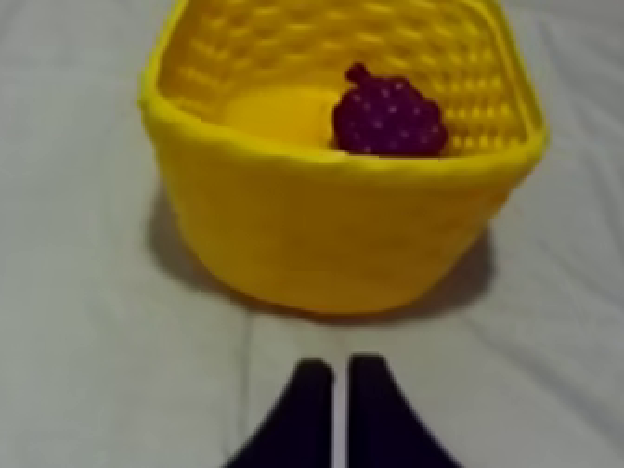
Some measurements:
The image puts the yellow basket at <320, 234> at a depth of 11.8 inches.
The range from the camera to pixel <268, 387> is 12.6 inches.
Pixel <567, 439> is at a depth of 12.4 inches.
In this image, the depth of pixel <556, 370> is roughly 13.5 inches.
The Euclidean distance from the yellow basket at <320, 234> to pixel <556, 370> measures 5.7 inches.
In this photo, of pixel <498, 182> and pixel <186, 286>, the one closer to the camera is pixel <498, 182>.
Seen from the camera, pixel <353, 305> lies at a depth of 13.4 inches.
